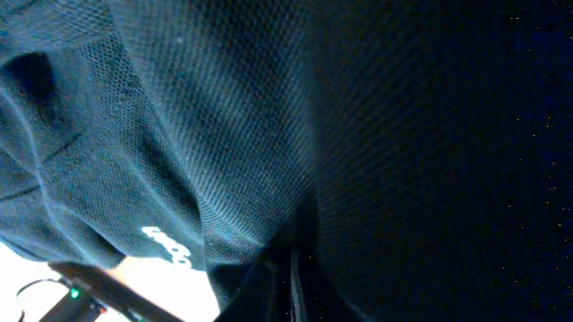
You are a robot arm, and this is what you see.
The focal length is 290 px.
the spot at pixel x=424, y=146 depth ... 62 millimeters
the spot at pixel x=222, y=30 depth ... 65 millimeters
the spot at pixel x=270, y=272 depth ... 73 millimeters
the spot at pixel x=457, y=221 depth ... 68 millimeters
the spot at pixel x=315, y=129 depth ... 74 millimeters
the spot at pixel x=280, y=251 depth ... 89 millimeters
